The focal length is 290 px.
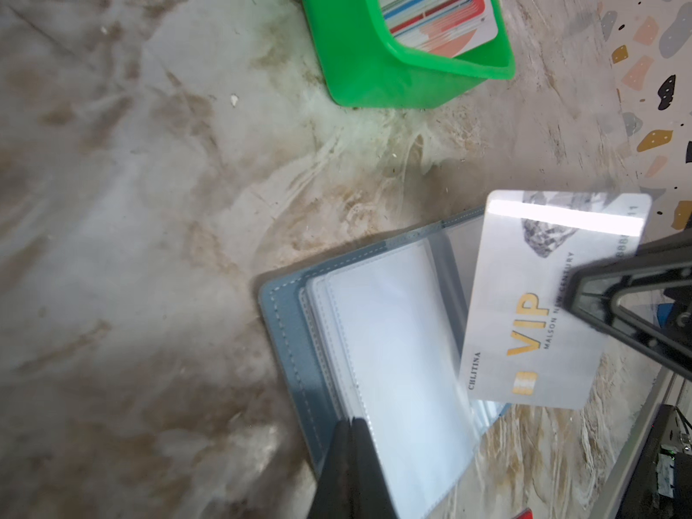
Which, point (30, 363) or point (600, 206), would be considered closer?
point (30, 363)

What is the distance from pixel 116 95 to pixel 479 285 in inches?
5.12

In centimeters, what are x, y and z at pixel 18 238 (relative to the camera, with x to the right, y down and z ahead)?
(-7.6, -0.5, 6.9)

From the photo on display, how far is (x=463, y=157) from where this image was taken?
0.18m

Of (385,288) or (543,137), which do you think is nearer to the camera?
(385,288)

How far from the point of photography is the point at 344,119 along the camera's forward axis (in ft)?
0.43

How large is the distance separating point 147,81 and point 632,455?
42.3cm

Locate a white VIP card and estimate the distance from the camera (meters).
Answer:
(537, 305), 0.110 meters

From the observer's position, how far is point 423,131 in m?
0.16

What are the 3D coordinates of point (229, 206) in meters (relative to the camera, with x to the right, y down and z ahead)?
(-0.038, -0.016, 0.097)

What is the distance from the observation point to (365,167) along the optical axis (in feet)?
0.43

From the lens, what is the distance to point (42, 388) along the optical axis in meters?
0.07

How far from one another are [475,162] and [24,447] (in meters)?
0.22

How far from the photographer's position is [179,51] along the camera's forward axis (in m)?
0.10

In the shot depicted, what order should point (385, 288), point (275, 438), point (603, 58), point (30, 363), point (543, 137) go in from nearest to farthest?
point (30, 363) < point (275, 438) < point (385, 288) < point (543, 137) < point (603, 58)

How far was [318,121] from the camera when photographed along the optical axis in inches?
4.81

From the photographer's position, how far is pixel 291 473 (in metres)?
0.09

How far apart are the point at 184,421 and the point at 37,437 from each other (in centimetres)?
2.9
